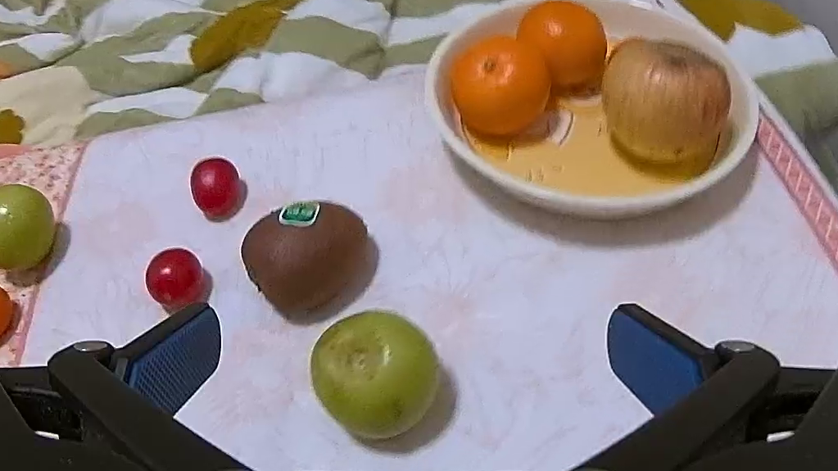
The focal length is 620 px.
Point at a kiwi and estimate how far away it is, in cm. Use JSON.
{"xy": [307, 257], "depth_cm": 28.1}
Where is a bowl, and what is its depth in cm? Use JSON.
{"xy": [598, 206], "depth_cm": 28.1}
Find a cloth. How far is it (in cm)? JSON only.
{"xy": [525, 282], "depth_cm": 29.5}
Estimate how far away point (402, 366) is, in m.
0.225
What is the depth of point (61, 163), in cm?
40.6
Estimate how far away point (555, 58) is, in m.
0.362
